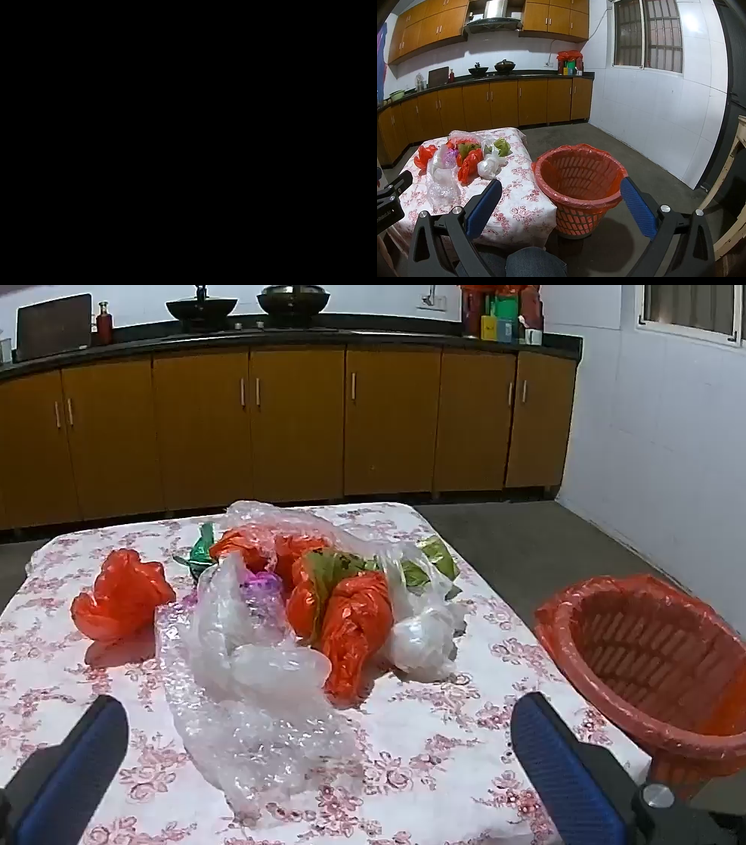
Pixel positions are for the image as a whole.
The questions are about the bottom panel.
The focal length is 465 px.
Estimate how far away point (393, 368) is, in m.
1.739
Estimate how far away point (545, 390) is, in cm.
188.2
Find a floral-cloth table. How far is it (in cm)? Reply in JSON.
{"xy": [400, 804], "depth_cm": 26.0}
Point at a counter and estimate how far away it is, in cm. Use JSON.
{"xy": [250, 338], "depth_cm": 158.5}
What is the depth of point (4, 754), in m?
0.272
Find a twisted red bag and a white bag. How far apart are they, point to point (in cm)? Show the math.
Twisted red bag: at (351, 630), depth ≈ 35.7 cm
White bag: at (427, 645), depth ≈ 35.9 cm
Gap across the image ≈ 6.2 cm
Depth gap = 35.9 − 35.7 = 0.2 cm
Distance = √(gap across the image² + depth gap²) = √(6.2² + 0.2²) = 6.2 cm
